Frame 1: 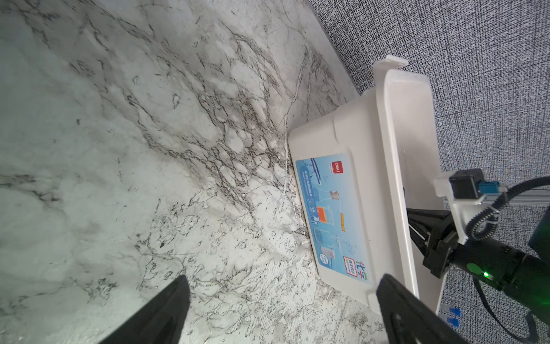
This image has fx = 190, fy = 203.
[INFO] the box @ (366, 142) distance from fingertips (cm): 18
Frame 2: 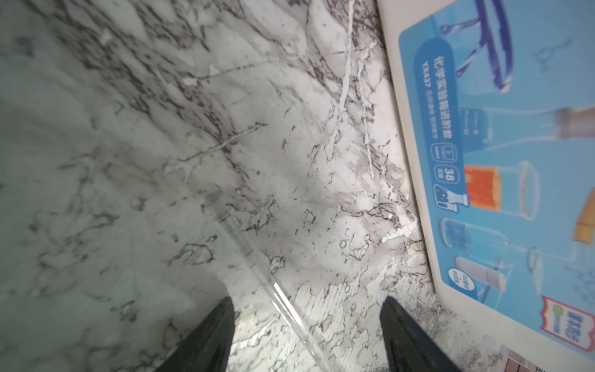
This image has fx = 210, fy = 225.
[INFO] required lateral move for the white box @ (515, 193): right
